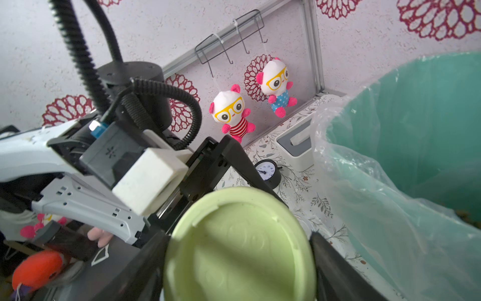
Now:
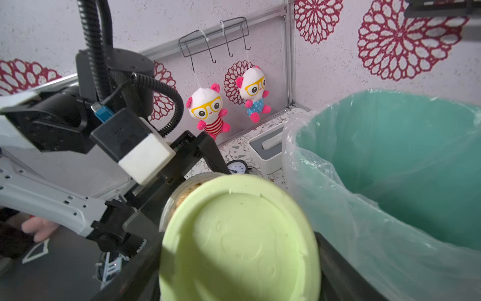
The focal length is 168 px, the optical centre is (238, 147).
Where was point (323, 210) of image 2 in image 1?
[370, 218]
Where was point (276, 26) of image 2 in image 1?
[294, 10]
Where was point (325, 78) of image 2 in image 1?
[358, 55]
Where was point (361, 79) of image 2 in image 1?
[406, 47]
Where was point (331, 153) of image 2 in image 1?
[375, 143]
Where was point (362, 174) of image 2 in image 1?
[420, 163]
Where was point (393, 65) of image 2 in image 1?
[453, 20]
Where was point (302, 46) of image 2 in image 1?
[326, 24]
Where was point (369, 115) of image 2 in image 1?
[424, 90]
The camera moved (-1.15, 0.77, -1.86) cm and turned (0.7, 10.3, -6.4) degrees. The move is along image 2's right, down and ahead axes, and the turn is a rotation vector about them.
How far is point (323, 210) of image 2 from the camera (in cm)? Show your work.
Same point in image 1: (370, 218)
Lens distortion: small
Corrected for the turn = (370, 218) rotated by (-0.7, -10.3, 6.4) degrees = (320, 224)
Shift in y = 224 - 210 = 14 px
Pixels from centre = 224 - 147 = 77 px
Depth = (focal length * move down - pixels from centre * move ahead) / shift = (168 * 0.77 - 77 * (-1.86)) / 14 = (129.36 - (-143.22)) / 14 = 272.58 / 14 = 19.5 cm
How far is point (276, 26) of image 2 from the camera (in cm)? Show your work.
Same point in image 1: (294, 10)
Lens distortion: small, but non-square pixels can throw off triangulation
Depth ~ 66.8 cm
